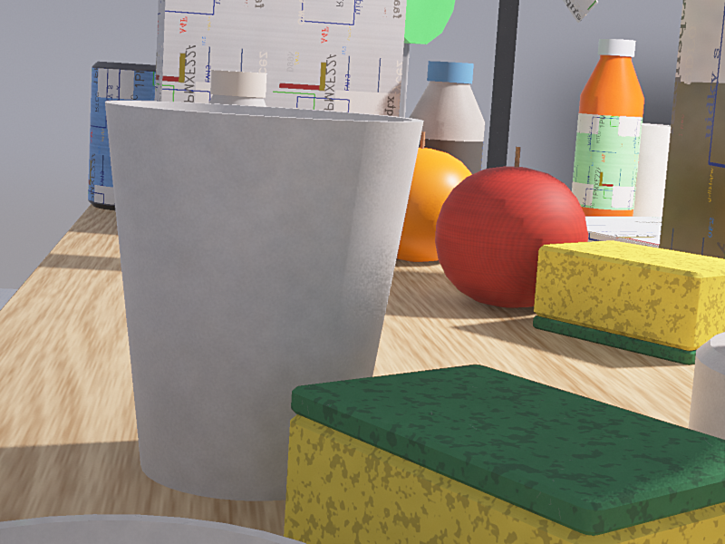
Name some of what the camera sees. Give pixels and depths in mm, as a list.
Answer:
- cup (249, 274): 313 mm
- bottle (609, 133): 1046 mm

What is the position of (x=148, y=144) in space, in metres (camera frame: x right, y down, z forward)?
(-0.053, -0.031, 0.314)

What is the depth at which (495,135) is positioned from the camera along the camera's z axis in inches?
149.30

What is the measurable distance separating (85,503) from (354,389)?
80 mm

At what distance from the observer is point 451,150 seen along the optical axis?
0.824m

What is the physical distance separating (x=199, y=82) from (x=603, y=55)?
15.61 inches

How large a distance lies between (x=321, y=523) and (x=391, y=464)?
0.030 m

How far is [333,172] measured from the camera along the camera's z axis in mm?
311

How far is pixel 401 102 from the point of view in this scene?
1.065 meters

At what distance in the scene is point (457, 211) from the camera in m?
0.621

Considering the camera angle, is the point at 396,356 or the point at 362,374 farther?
the point at 396,356

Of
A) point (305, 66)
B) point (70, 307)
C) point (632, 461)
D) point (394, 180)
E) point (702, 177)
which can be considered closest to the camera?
point (632, 461)

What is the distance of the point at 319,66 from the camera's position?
824mm

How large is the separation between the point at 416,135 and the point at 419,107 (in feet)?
1.661

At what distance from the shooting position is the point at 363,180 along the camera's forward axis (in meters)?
0.317

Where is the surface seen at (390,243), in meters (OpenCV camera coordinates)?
(0.007, -0.008, 0.335)

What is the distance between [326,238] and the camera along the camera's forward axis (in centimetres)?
31.6

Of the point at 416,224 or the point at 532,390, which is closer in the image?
the point at 532,390
